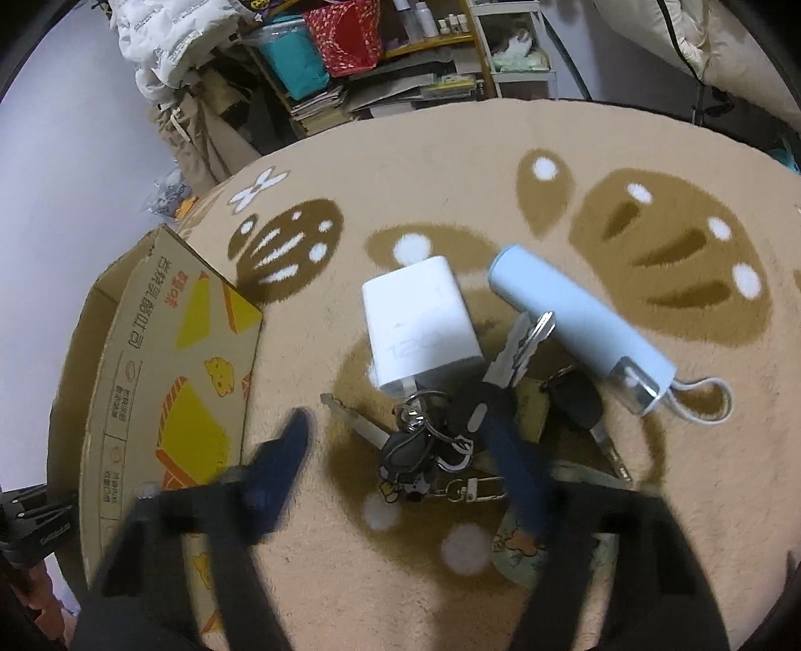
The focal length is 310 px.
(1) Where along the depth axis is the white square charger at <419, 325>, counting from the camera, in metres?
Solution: 0.148 metres
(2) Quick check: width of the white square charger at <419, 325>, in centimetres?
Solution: 5.1 centimetres
